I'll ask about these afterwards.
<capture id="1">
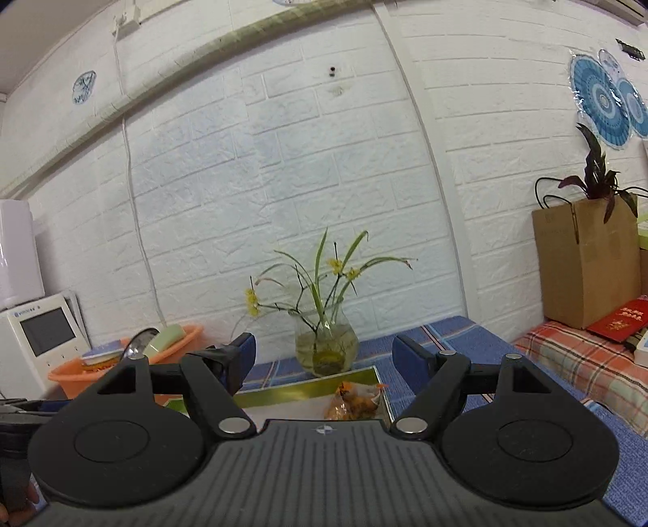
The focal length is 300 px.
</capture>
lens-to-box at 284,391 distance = 13.1in
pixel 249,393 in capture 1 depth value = 13.1in
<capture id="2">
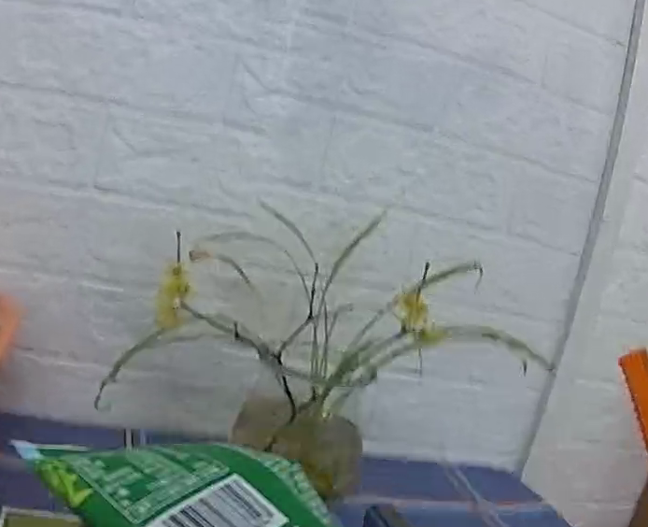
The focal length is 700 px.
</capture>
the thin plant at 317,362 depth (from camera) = 21.5in
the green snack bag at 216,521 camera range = 4.8in
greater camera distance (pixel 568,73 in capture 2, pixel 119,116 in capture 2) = pixel 568,73 in capture 2
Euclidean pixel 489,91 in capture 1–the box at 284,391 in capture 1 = 28.8in
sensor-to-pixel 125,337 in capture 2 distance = 23.4in
